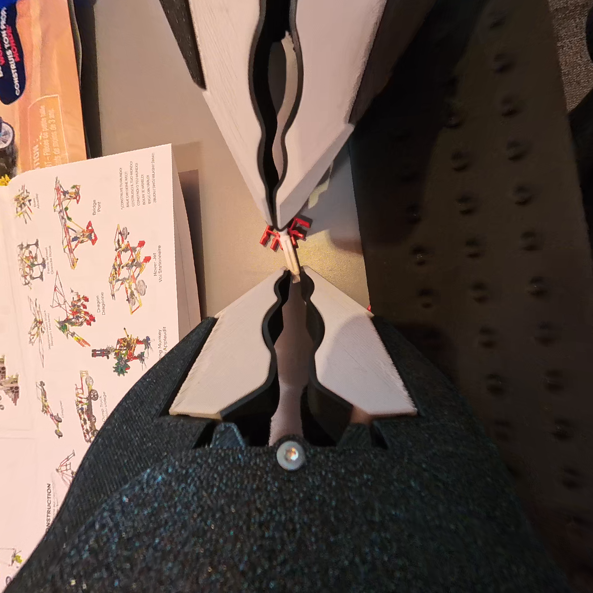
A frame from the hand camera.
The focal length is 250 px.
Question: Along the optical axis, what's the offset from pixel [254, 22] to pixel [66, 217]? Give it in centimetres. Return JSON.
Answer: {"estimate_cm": 8.2}

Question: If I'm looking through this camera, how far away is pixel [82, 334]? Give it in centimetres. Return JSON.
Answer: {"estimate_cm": 15.9}

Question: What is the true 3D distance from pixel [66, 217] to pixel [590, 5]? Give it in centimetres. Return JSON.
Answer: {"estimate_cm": 156.7}

